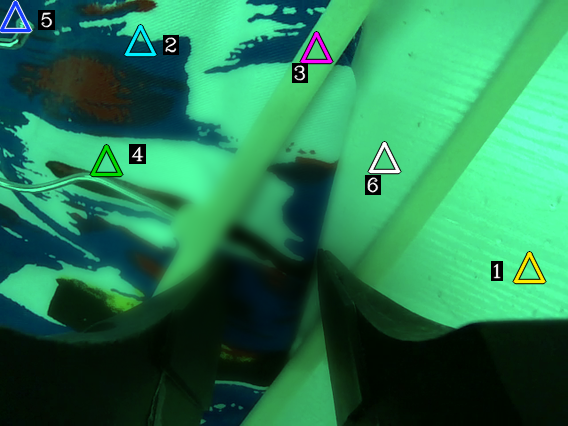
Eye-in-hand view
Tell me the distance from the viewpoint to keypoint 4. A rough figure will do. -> In this image, the depth of keypoint 4 is roughly 7 in.
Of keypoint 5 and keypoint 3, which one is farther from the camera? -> Comparing how far keypoint 3 and keypoint 5 are from the camera, the farther is keypoint 5.
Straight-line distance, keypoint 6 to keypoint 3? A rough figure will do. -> The vector from keypoint 6 to keypoint 3 has a length of 2 in.
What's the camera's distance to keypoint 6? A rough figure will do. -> In camera coordinates, keypoint 6 has a depth of 6 in.
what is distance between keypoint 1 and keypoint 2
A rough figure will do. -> The distance from keypoint 1 to keypoint 2 is 7 in.
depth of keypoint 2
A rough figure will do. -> The camera sees keypoint 2 at a depth of 5 in.
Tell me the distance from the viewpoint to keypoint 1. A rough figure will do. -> The camera is separated from keypoint 1 by 5 in.
